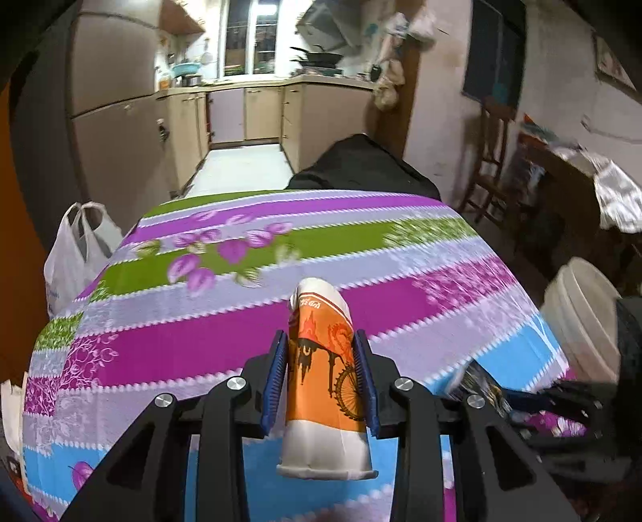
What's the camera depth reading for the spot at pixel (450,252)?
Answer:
~31.8 cm.
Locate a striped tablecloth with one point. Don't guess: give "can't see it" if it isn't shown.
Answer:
(209,345)
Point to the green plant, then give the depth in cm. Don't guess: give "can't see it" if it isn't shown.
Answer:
can't see it
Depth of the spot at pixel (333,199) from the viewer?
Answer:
~40.0 cm.
